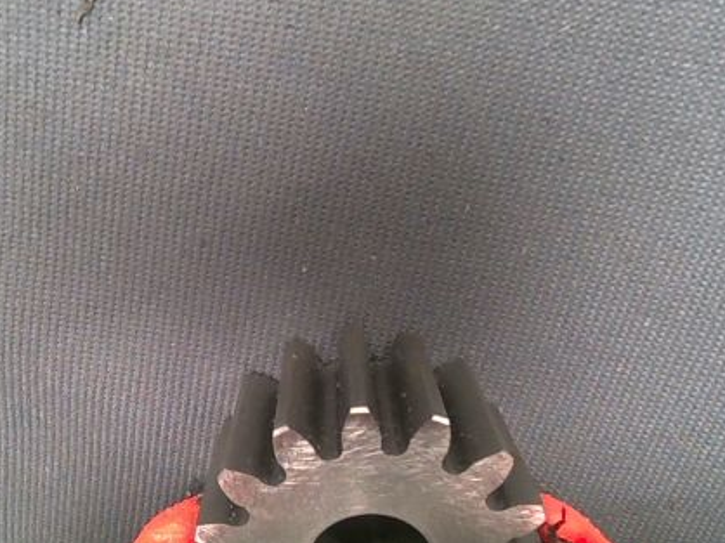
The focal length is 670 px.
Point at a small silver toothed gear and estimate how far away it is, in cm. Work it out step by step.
Location: (339, 443)
Edges: (203, 515), (539, 505)
Span in the image = √((539 - 203)² + (515 - 505)²) = 336 px
True span ≈ 3.8 cm
Depth = focal length × true span / span in the image = 670 × 3.8 / 336 = 7.6 cm
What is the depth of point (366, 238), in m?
0.087
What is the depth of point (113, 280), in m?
0.091
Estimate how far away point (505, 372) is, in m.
0.093
